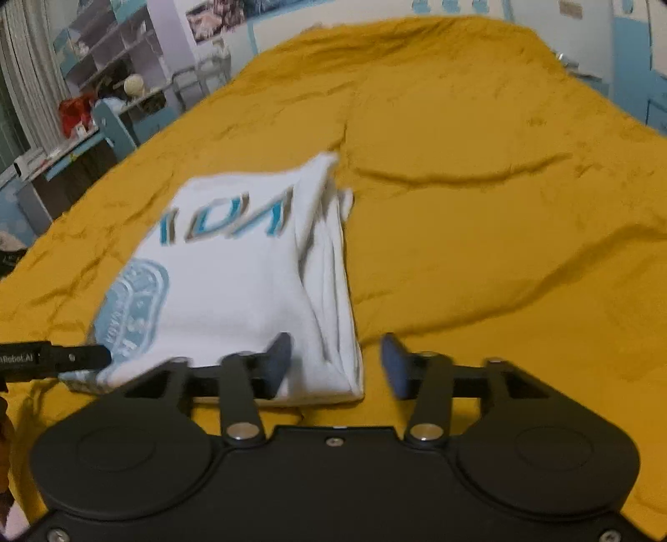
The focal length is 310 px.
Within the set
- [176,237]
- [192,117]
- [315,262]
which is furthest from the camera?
[192,117]

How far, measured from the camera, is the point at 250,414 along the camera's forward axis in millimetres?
63

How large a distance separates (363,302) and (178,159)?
2.046 ft

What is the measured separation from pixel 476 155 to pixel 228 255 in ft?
0.978

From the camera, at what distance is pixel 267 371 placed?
94mm

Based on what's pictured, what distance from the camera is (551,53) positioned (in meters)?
0.876

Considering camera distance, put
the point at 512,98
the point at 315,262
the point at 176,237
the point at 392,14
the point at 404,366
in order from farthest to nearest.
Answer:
the point at 392,14
the point at 512,98
the point at 176,237
the point at 315,262
the point at 404,366

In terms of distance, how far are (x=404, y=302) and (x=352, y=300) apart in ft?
0.119

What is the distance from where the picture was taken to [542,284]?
16.3cm

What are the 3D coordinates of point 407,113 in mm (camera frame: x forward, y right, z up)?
(492, 124, 282)

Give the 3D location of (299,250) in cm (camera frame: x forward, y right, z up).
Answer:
(21.8, -2.7, 1.4)

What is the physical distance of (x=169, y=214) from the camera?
324mm

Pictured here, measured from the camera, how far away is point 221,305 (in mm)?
191

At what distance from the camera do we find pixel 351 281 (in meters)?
0.224

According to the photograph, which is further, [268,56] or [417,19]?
[268,56]

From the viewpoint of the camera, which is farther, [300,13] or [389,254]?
[300,13]

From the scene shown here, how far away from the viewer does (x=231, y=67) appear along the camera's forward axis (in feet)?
5.294

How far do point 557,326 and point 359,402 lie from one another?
0.399 ft

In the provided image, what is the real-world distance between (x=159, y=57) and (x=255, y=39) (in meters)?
0.651

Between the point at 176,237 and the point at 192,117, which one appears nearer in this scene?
the point at 176,237

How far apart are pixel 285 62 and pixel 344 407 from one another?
4.892 feet

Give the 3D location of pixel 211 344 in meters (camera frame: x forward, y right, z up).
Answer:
(0.168, -0.074, -0.043)

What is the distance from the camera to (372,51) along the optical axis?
3.727 ft
